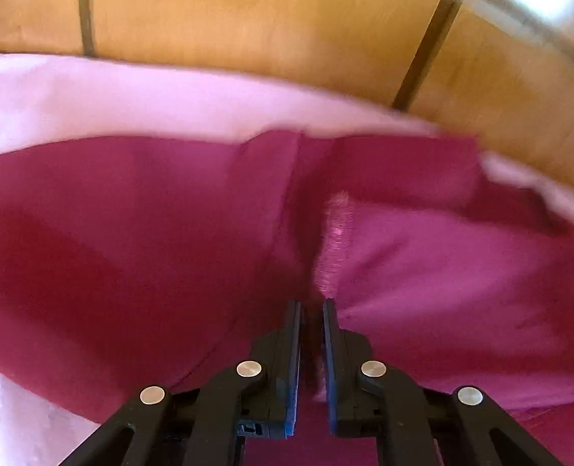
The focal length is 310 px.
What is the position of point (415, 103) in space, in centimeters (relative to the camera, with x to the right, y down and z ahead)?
(14.6, -15.1, 31.5)

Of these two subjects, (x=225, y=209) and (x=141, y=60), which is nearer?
(x=225, y=209)

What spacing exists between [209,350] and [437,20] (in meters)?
0.341

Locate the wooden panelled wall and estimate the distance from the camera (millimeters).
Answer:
(238, 12), 267 millimeters

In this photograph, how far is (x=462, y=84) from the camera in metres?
0.280

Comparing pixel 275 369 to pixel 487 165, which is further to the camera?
pixel 487 165

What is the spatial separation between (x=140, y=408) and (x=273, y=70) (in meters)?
0.340

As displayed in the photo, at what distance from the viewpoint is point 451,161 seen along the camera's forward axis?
8.15 inches

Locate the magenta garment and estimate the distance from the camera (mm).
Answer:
[121, 259], 152 mm

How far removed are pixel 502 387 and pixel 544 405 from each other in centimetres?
5.3

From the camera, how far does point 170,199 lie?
0.177 meters

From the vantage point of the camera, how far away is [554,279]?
171mm

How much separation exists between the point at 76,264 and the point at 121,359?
59mm

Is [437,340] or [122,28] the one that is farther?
[122,28]

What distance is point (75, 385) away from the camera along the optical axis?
0.362 ft

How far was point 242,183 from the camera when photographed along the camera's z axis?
0.190 meters

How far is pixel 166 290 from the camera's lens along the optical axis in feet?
0.497

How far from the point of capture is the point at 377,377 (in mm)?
76

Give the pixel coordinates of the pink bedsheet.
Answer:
[0,400]

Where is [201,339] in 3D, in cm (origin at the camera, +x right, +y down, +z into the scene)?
(-4.3, 5.2, 14.3)
